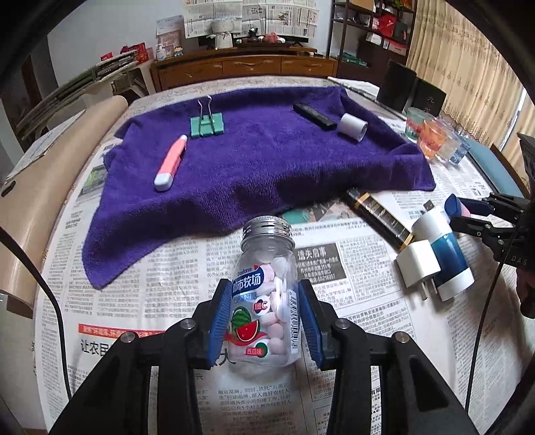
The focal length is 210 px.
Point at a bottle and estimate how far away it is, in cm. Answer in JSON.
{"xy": [262, 334], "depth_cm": 8.2}
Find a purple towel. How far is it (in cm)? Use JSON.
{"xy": [320, 165], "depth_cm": 14.7}
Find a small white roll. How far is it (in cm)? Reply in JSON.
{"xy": [351, 125], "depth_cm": 21.9}
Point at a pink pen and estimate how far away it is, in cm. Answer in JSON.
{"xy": [164, 178], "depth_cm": 17.2}
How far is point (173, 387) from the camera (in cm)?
4.3
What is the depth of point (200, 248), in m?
0.15
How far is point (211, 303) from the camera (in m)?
0.09
